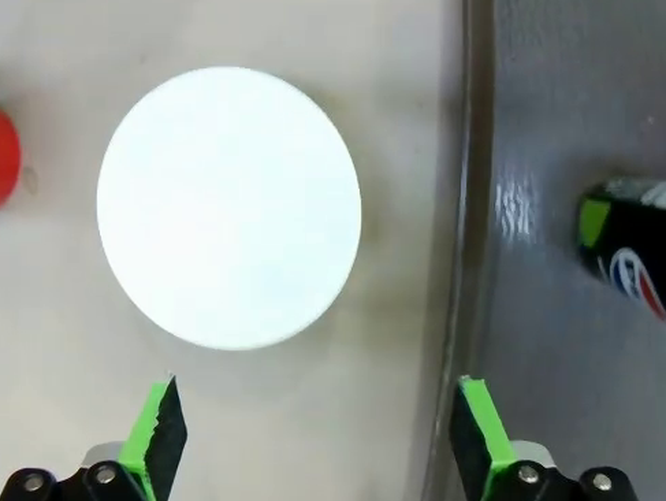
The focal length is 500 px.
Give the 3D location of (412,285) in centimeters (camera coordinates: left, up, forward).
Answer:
(-3.9, -1.7, 24.1)

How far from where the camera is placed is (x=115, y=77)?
235 millimetres

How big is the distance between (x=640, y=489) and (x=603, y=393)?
0.087m

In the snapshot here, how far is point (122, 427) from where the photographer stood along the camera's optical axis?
0.275 metres

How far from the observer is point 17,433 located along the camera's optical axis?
0.288 metres

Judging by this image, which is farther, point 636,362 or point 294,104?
point 636,362

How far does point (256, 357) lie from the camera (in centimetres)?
25.6

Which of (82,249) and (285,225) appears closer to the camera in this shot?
(285,225)

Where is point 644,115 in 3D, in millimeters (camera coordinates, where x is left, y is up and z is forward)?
(-157, 68, 210)

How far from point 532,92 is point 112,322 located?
0.830 ft

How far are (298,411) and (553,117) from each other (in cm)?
20.0

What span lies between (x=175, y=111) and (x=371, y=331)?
0.461ft

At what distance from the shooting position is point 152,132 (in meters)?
0.189

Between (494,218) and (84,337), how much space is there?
0.776 ft

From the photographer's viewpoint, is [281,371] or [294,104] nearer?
[294,104]

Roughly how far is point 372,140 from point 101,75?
149 millimetres

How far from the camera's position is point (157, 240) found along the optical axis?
199 millimetres

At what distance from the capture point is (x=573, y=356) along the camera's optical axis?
0.237 meters

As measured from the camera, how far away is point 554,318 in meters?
0.234

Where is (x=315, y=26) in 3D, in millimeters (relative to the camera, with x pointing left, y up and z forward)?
(8, 107, 222)

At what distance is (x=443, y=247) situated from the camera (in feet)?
0.773
